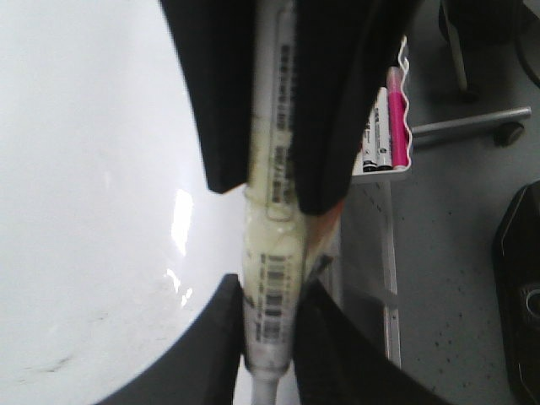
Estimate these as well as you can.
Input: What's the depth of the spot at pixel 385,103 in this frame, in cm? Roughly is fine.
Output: ~48 cm
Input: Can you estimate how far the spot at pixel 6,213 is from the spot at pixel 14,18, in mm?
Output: ~124 mm
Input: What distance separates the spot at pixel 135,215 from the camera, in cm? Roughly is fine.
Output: ~25 cm
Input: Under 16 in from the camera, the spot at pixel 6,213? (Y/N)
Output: Y
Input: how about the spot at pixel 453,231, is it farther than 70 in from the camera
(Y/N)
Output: N
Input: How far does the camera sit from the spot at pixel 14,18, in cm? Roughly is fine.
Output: ~26 cm
